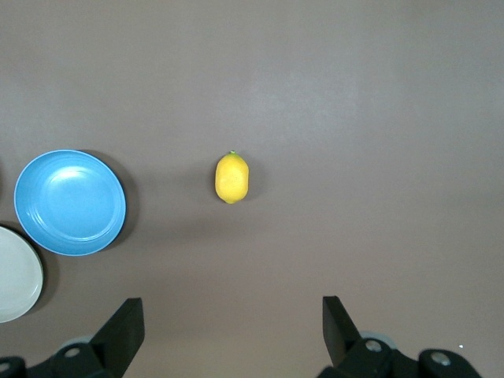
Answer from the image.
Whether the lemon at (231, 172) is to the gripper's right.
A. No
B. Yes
A
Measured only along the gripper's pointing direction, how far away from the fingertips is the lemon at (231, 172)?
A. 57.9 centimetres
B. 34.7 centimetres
B
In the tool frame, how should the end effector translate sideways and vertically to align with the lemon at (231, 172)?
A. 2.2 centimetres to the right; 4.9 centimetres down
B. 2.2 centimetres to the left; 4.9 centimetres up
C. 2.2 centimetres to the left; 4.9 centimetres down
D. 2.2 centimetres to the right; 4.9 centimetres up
B
